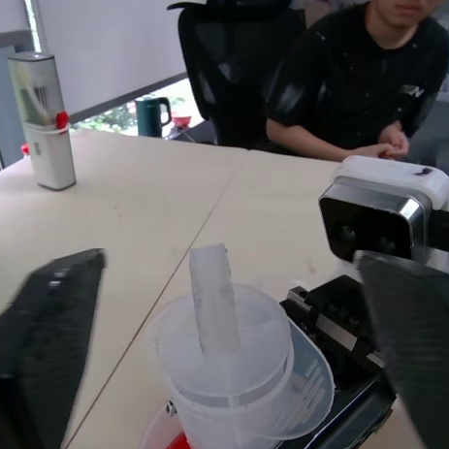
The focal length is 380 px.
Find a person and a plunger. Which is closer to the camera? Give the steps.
Person: pixel (359, 78), depth ≈ 93.6 cm
Plunger: pixel (213, 302), depth ≈ 11.4 cm
Compare the depths: 11.4 < 93.6
Closer: plunger
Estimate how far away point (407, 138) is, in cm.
103.8
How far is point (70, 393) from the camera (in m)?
0.076
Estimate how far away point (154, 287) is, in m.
0.408
